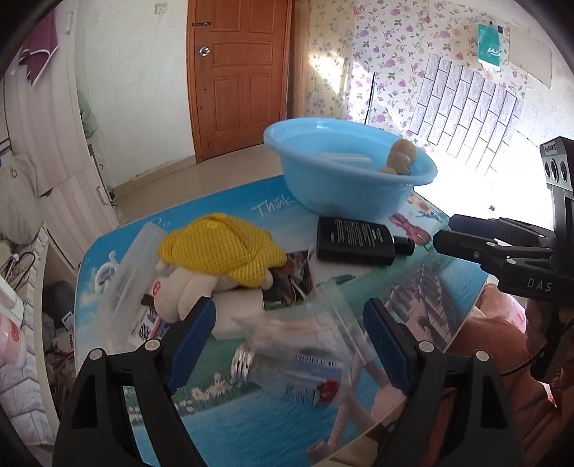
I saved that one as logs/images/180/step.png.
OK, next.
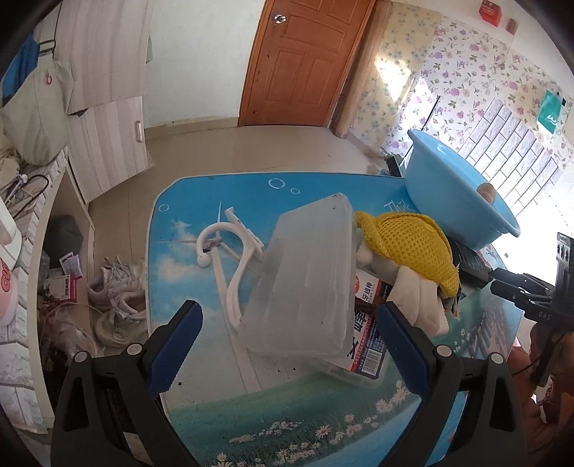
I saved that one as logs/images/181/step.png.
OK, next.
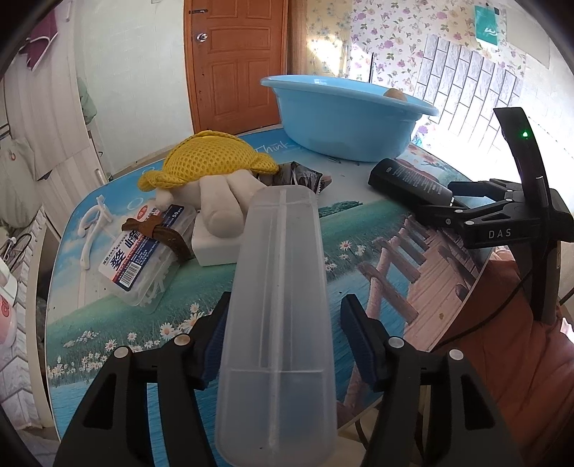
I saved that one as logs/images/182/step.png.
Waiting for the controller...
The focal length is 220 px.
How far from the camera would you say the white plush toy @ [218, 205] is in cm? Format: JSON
{"value_cm": 11.6}

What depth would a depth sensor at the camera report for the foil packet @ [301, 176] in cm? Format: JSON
{"value_cm": 16.4}

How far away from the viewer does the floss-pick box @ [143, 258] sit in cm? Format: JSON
{"value_cm": 11.4}

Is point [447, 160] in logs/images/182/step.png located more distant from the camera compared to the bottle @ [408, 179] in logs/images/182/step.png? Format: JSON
{"value": true}

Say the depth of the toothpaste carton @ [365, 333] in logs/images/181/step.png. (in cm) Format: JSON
{"value_cm": 12.3}

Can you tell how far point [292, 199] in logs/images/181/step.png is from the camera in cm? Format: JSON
{"value_cm": 23.4}

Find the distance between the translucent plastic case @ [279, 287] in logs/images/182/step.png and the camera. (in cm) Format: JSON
{"value_cm": 7.6}

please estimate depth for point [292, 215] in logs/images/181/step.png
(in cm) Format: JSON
{"value_cm": 16.8}

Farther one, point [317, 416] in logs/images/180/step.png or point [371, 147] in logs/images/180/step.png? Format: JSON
{"value": "point [371, 147] in logs/images/180/step.png"}

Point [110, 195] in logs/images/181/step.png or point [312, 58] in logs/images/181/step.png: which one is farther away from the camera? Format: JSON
{"value": "point [312, 58] in logs/images/181/step.png"}

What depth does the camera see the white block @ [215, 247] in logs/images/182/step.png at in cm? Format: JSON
{"value_cm": 12.9}

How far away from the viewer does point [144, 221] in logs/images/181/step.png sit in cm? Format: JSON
{"value_cm": 78.5}

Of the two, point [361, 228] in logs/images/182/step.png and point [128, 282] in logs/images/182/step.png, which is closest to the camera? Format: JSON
{"value": "point [128, 282] in logs/images/182/step.png"}

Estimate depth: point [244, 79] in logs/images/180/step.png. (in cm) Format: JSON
{"value_cm": 134.7}

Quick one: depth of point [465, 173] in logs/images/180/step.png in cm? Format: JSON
{"value_cm": 97.5}

